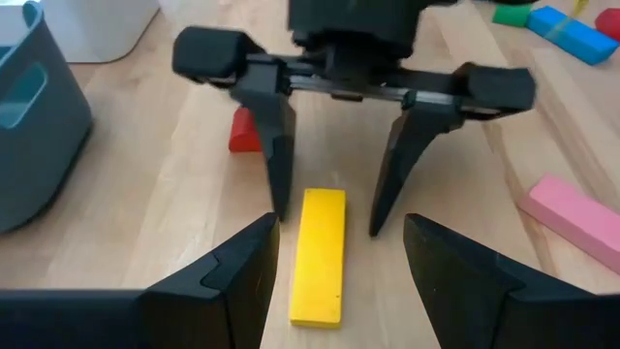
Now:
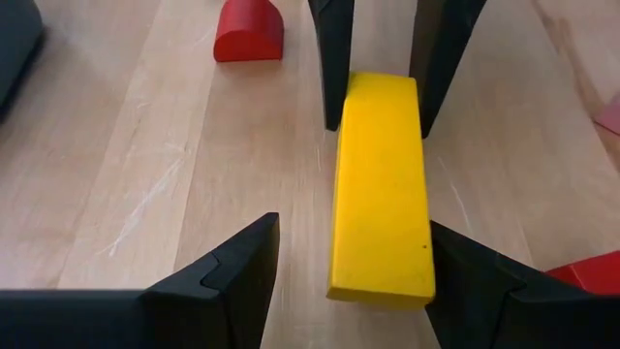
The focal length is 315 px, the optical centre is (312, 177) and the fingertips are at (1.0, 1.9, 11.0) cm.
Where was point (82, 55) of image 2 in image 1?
[122, 141]
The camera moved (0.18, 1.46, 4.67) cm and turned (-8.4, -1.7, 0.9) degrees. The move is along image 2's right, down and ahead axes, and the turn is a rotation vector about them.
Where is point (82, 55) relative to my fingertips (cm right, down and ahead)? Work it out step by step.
In image 1: (122, 141)
Lens distortion: small
Corrected for the turn = (122, 141) rotated by (8.4, 1.7, -0.9) degrees = (129, 97)
Disparity in x = 129 - 82 = 47 px
Pixels from centre = 129 - 312 = -183 px
Depth = (focal length × move right - pixels from centre × move ahead) / disparity = (315 × 0.18 - (-183) × 4.67) / 47 = (56.7 - (-854.61)) / 47 = 911.31 / 47 = 19.4 cm
Right of the camera ≈ -14.4 cm
Down from the camera ≈ -7.6 cm
Offset = (right, down, depth) - fingertips = (-14.4, -7.6, 19.4) - (1.0, 1.9, 11.0) = (-15.4, -9.5, 8.4) cm
Would closing now pinch that exact spot? no
